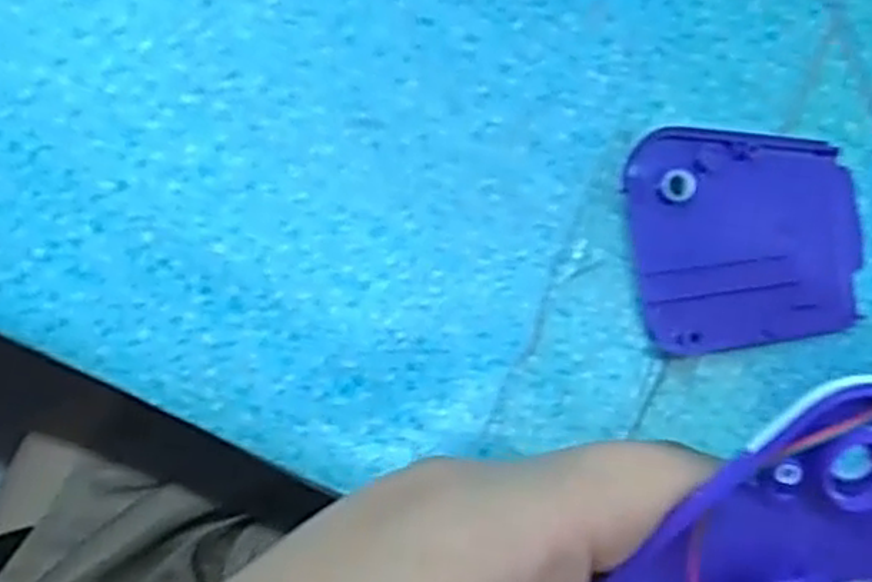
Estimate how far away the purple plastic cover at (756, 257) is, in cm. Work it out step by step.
Endpoints: (629, 242), (862, 242)
Physical span ≈ 5.8 cm
Apparent span = 862 − 629 = 233 px
Focal length ≈ 970 px
Depth = focal length × physical span / apparent span = 970 × 5.8 / 233 = 24.1 cm
